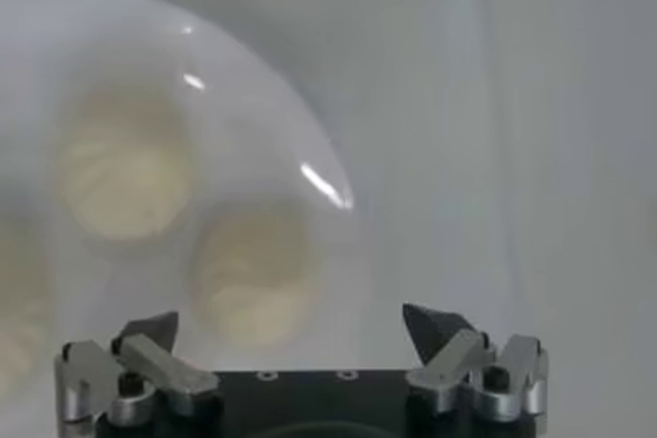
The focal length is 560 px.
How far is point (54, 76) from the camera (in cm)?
28.7
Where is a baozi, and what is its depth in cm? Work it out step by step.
Location: (256, 272)
Endpoints: (254, 204), (254, 347)
Size in pixels = 347 − 204 = 143 px
Real size ≈ 8.8 cm
Depth = focal length × real size ÷ size in pixels = 560 × 8.8 ÷ 143 = 34.5 cm
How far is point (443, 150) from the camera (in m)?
0.49
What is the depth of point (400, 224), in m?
0.45
